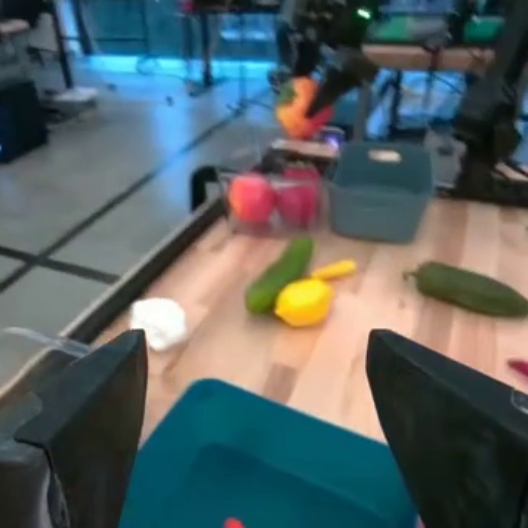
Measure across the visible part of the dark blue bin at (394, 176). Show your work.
Physical size ≈ 13.5 cm
Edges: (327, 187), (431, 195)
Apparent size = √((431 - 327)² + (195 - 187)²) = 104 px
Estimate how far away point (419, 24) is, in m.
2.197
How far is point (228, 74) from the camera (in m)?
4.928
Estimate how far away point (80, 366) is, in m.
0.087
